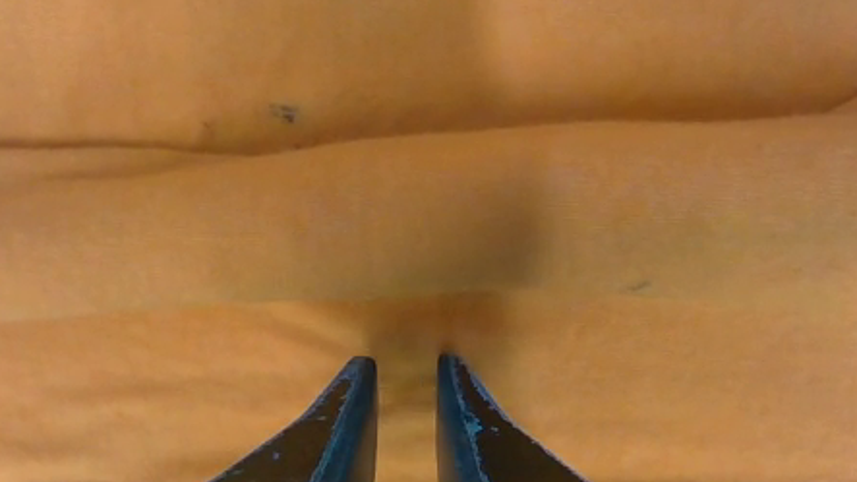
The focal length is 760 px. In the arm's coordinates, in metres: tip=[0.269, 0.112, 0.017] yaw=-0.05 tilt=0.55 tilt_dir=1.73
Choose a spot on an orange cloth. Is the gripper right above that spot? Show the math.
Orange cloth: at (206, 99)
Spot straight below the gripper: (404, 372)
Error right in the picture ≈ -0.035 m
Error up in the picture ≈ 0.052 m
Picture right, in the arm's axes = (cos(yaw), sin(yaw)) = (cos(-0.05), sin(-0.05)) = (0.999, -0.050)
Picture up, in the arm's axes = (-sin(yaw), cos(yaw)) = (0.050, 0.999)
Move = error right × picture right + error up × picture up = -0.035 × (0.999, -0.050) + 0.052 × (0.050, 0.999) = (-0.032, 0.054) m
New position = tip + move = (0.269, 0.112) + (-0.032, 0.054) = (0.237, 0.166) m
Length of the move = √((-0.032)² + 0.054²) = 0.063 m
Lined up (within 0.02 m)? 0.063 ≥ 0.02, so no
